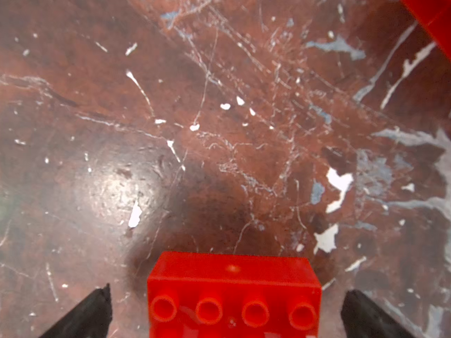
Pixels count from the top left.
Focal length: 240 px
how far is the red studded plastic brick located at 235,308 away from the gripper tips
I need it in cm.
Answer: 1.0 cm
